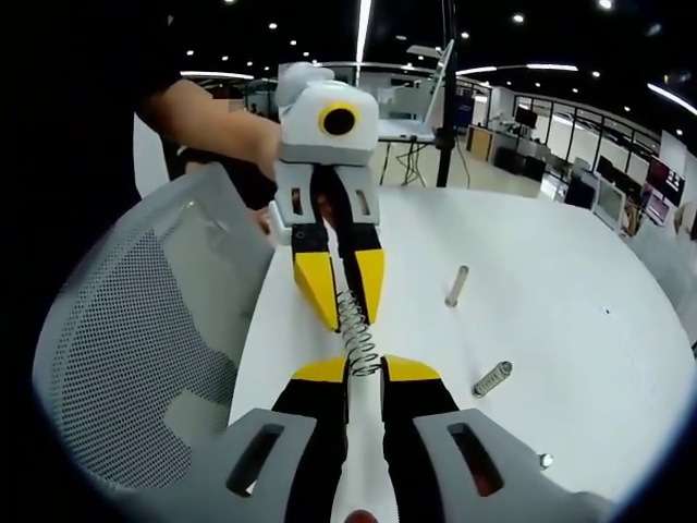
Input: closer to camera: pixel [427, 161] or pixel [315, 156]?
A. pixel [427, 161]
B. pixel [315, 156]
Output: B
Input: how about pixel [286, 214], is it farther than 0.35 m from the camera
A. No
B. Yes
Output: A
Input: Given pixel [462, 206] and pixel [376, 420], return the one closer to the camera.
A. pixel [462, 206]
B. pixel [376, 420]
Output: B
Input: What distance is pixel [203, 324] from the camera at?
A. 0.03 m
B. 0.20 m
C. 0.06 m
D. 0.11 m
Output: B
